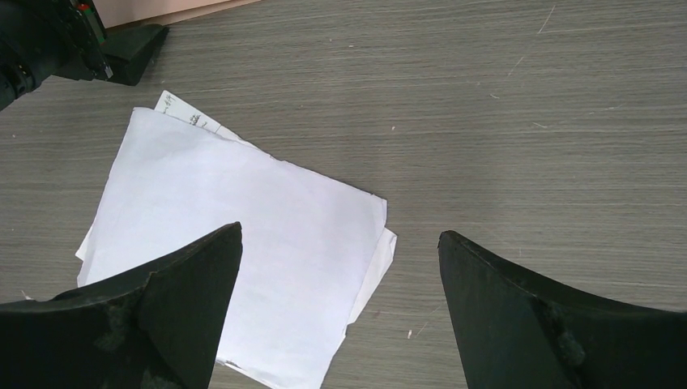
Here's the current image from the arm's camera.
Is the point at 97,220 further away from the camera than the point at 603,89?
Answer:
yep
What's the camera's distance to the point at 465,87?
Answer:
32.6cm
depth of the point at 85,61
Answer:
29.8cm
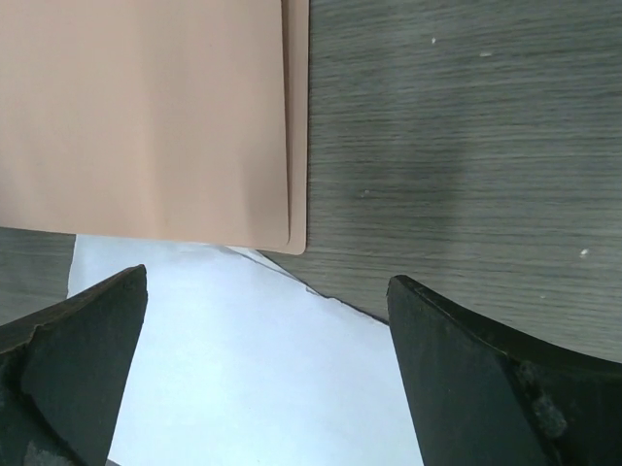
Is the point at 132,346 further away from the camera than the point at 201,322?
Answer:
nope
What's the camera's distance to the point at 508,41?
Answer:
17.6cm
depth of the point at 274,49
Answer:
20.5cm
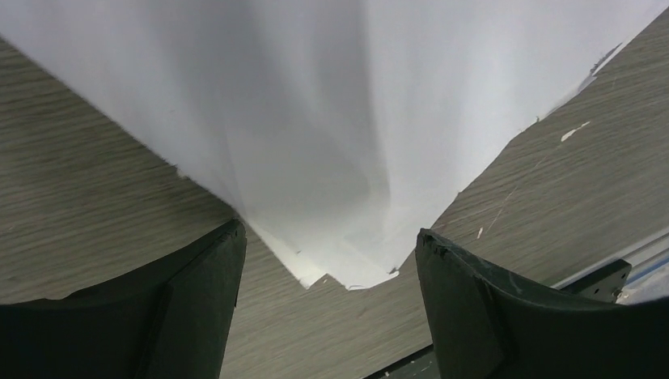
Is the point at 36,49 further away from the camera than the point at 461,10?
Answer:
nope
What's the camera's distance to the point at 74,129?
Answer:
11.2cm
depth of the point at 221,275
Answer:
11.9cm
